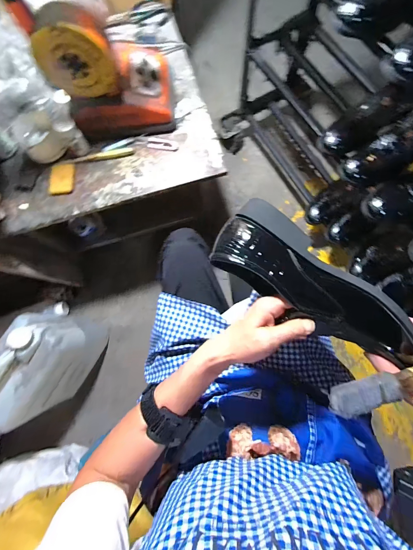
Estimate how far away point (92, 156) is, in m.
0.593
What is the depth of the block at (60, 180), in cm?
58.8
